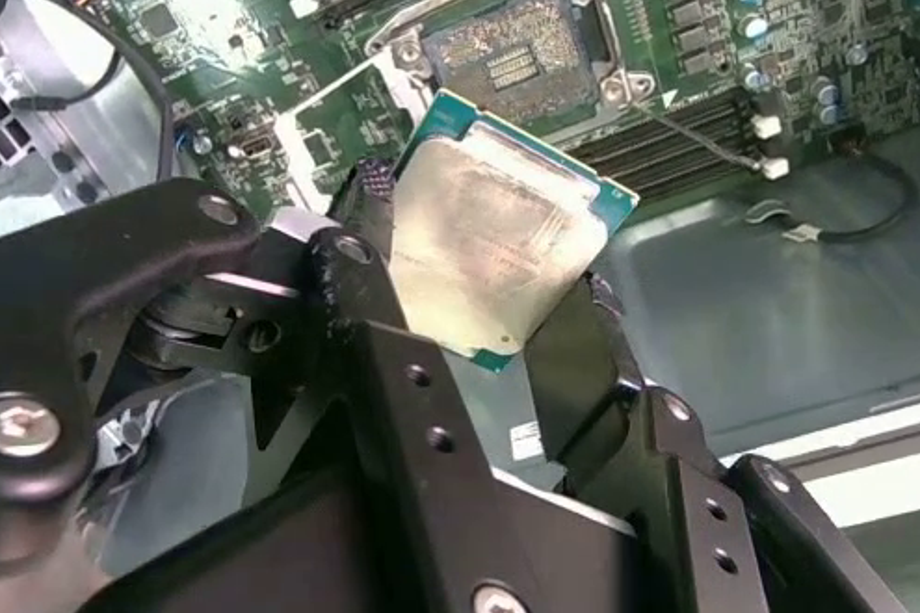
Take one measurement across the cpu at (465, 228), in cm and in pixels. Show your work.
Real size ≈ 4.1 cm
Opposite edges: (393, 189), (570, 285)
Size in the image = √((570 − 393)² + (285 − 189)²) = 201 px
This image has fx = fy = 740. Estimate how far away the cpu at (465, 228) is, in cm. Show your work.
Distance = focal length × real size / size in the image = 740 × 4.1 / 201 = 15.1 cm
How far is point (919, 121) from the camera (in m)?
0.306
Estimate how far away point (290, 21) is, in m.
0.289
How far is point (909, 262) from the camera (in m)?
0.258
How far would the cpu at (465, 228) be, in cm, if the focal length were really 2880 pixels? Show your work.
Distance = focal length × real size / size in the image = 2880 × 4.1 / 201 = 58.7 cm
